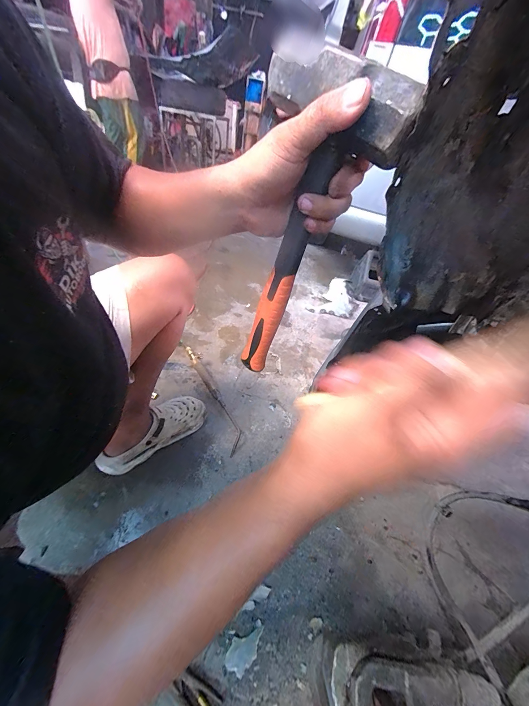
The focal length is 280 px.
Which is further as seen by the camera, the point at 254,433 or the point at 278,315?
the point at 254,433

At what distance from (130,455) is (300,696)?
563mm

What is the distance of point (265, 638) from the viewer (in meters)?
0.530

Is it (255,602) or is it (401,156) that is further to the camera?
(255,602)

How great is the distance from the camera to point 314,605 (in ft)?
1.862

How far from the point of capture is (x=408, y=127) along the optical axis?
0.185 meters

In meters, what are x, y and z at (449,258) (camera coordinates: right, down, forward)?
(0.210, -0.107, 0.321)

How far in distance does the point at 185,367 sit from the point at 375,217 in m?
1.117

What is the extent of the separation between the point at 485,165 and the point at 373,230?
4.094 ft

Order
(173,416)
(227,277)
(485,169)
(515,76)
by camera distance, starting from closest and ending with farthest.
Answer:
(515,76) → (485,169) → (173,416) → (227,277)

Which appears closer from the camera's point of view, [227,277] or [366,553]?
[366,553]

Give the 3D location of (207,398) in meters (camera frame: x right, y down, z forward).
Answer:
(-0.181, 0.145, 0.898)

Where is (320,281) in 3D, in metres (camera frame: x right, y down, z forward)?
(0.325, -0.415, 1.643)

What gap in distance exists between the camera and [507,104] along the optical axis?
19.7cm

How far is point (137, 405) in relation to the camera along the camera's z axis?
706 millimetres

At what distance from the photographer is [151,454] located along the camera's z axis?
2.460 ft

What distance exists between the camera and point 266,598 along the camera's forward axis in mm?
567

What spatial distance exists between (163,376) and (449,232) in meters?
0.882

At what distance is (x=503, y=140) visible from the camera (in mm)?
222

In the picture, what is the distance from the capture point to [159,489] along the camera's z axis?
70.5 cm

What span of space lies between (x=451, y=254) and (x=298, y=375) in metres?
0.732

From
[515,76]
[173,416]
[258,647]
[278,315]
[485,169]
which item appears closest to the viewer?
[515,76]

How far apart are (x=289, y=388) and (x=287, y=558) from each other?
0.484 meters
